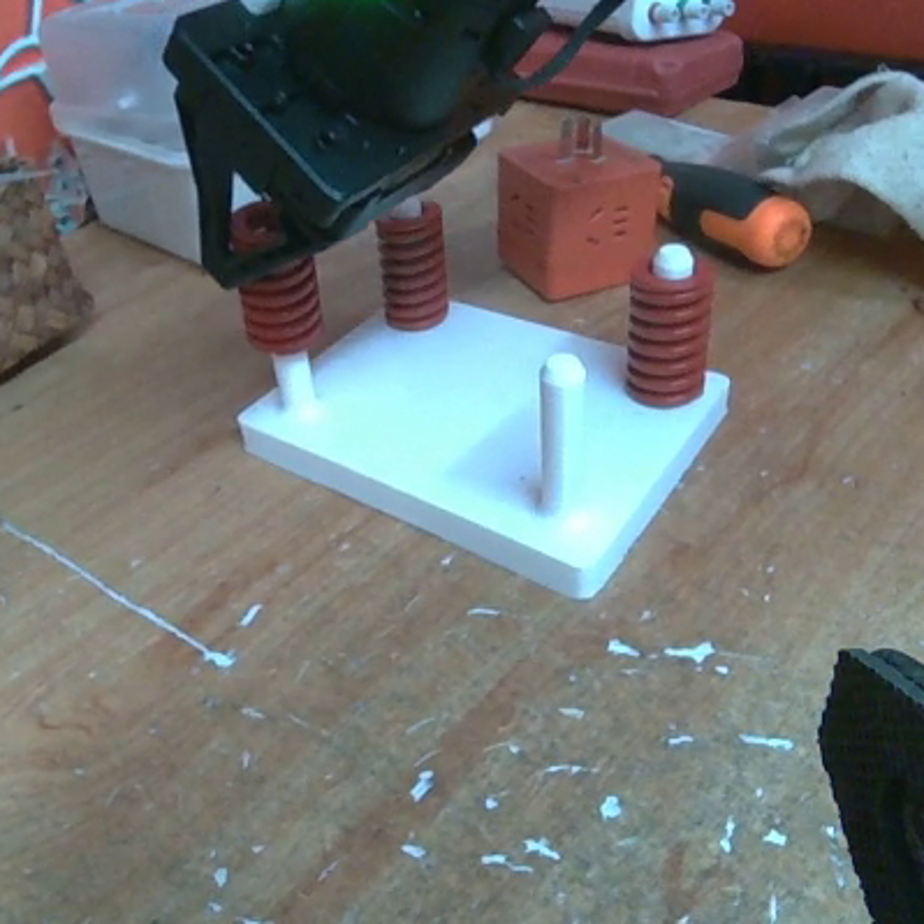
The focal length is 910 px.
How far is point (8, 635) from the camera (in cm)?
30.4
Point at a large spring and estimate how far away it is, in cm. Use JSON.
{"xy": [411, 235], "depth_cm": 38.1}
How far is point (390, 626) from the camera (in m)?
0.289
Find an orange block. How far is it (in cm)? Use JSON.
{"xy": [577, 195], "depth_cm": 41.2}
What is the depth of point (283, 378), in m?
0.350
